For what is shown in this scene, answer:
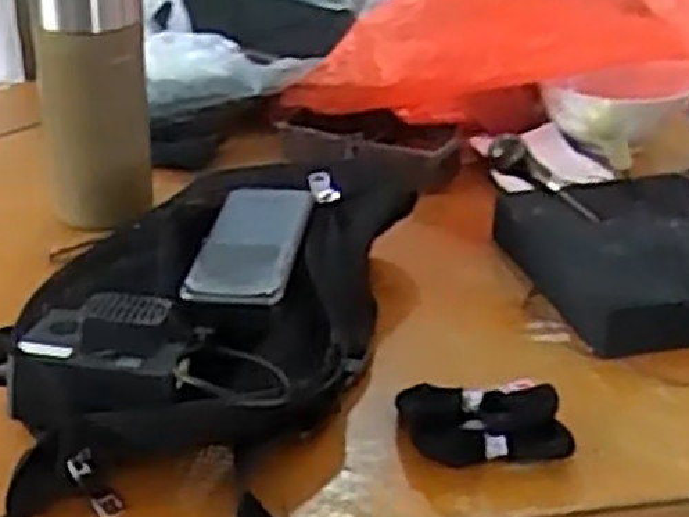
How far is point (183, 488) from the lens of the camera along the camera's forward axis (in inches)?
18.22

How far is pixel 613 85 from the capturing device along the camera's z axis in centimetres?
76.9

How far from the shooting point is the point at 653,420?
518 mm

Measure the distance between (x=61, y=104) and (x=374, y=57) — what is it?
0.771 feet

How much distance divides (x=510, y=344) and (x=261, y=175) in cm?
18.6

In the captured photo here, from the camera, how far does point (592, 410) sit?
0.514 m

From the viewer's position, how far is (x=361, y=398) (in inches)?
20.49

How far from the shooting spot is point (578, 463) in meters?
0.485

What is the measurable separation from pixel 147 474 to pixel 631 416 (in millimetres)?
237

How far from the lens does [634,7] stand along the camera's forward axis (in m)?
0.726

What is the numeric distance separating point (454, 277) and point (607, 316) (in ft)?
0.372

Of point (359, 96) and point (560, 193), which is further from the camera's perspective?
point (359, 96)

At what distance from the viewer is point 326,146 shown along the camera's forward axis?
0.750 m

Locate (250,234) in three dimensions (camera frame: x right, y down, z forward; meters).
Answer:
(-0.052, -0.013, 0.567)

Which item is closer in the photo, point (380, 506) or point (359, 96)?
point (380, 506)

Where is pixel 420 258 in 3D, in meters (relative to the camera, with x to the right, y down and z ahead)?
(0.049, 0.000, 0.665)

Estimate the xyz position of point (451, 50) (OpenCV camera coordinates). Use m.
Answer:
(0.076, -0.149, 0.741)

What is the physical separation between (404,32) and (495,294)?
23.4cm

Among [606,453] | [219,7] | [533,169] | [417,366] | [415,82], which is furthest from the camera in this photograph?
[219,7]

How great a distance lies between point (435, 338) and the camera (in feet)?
1.882

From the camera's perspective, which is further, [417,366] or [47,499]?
[417,366]

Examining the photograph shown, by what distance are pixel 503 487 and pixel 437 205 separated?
301 mm

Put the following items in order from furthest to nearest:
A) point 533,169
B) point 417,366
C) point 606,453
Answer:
1. point 533,169
2. point 417,366
3. point 606,453
